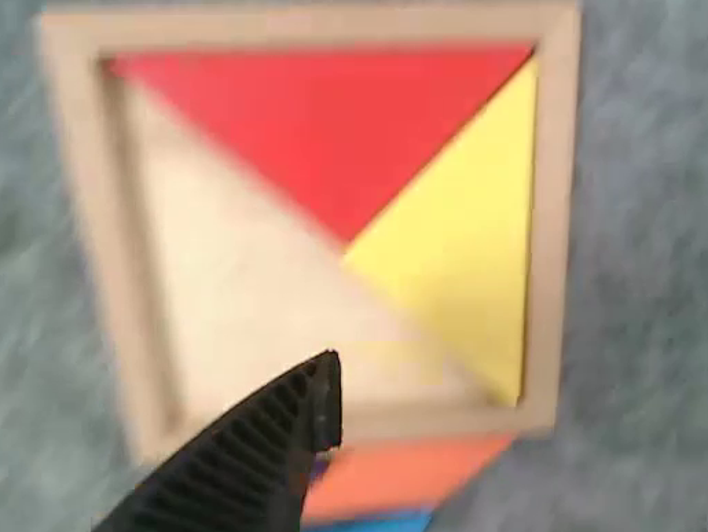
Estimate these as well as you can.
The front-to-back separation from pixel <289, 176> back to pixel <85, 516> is 0.042 m.
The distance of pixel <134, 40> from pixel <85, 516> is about 0.141 m.
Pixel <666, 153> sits 0.166 m from the camera.
